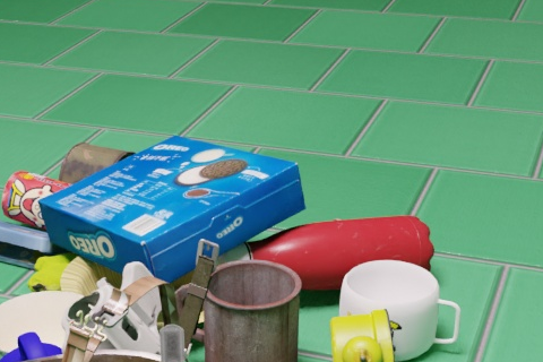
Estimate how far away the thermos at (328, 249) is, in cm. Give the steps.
Opposite edges: (247, 257), (428, 227)
Actual size across the line of sight ≈ 19.3 cm
Size in the image = sqrt((428 - 247)^2 + (257 - 227)^2) = 183 px
Focal length ≈ 1040 px
Distance = focal length * actual size / size in the image = 1040 * 19.3 / 183 = 109.7 cm
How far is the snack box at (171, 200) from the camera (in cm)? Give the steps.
Opposite edges: (75, 254), (278, 158)
Actual size across the line of sight ≈ 24.0 cm
Size in the image = sqrt((278 - 75)^2 + (254 - 158)^2) = 225 px
Distance = focal length * actual size / size in the image = 1040 * 24.0 / 225 = 110.9 cm
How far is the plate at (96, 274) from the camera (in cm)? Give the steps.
Opposite edges: (60, 279), (203, 314)
Actual size across the line of sight ≈ 15.4 cm
Size in the image = sqrt((203 - 60)^2 + (314 - 279)^2) = 147 px
Distance = focal length * actual size / size in the image = 1040 * 15.4 / 147 = 109.0 cm
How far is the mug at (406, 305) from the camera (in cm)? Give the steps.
Opposite edges: (338, 311), (460, 311)
Actual size across the line of sight ≈ 11.9 cm
Size in the image = 460 - 338 = 122 px
Distance = focal length * actual size / size in the image = 1040 * 11.9 / 122 = 101.4 cm
